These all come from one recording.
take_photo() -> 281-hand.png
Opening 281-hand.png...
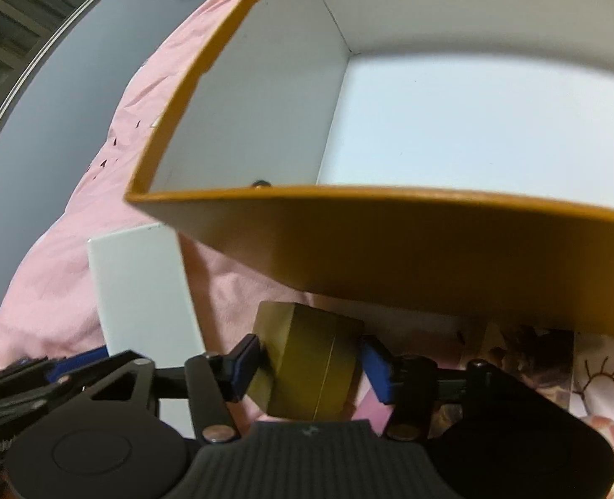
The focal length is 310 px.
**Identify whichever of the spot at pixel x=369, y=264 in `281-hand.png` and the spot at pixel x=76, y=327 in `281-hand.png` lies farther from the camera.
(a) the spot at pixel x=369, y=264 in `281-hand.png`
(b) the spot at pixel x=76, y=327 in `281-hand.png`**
(b)

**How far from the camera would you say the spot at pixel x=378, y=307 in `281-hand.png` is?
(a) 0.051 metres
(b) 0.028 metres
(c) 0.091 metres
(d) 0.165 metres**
(d)

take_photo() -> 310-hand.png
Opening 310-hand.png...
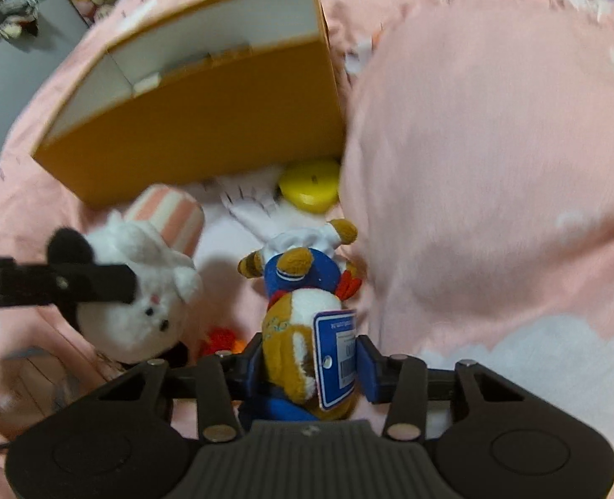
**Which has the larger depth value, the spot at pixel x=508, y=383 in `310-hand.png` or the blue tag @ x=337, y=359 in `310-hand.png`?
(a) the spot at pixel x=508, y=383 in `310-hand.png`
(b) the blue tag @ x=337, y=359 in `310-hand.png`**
(b)

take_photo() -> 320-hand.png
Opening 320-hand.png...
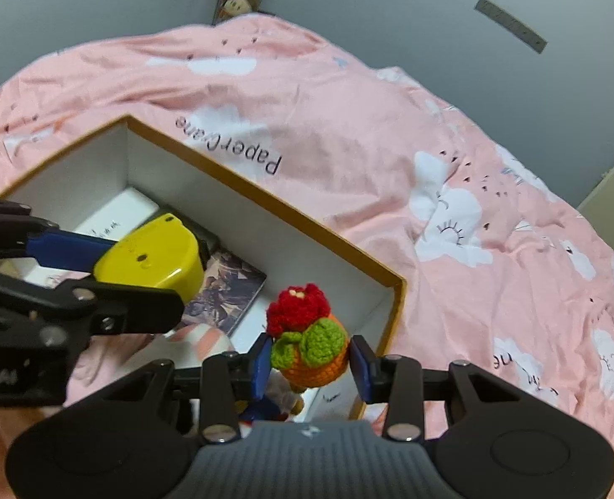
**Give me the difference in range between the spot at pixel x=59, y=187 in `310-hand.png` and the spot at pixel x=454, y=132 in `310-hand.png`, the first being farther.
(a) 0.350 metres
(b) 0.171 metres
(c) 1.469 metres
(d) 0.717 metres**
(b)

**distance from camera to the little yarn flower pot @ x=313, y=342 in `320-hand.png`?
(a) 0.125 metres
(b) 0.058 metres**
(a)

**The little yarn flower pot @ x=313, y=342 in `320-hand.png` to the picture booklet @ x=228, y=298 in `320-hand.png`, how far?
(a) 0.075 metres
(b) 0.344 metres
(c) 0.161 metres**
(c)

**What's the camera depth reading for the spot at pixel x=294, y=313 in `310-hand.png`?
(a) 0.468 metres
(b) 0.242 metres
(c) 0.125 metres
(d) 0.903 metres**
(c)

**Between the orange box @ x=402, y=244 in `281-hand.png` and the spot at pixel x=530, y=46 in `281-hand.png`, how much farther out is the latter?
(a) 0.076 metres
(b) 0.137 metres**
(a)

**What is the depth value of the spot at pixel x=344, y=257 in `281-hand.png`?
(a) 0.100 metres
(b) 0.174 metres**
(a)

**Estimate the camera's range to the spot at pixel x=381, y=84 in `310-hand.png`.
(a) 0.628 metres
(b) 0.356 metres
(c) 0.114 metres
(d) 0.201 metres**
(d)

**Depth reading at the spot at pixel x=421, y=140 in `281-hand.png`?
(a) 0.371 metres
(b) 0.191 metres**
(b)

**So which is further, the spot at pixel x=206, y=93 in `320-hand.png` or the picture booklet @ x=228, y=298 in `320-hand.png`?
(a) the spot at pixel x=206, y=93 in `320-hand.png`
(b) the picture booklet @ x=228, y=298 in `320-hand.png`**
(a)

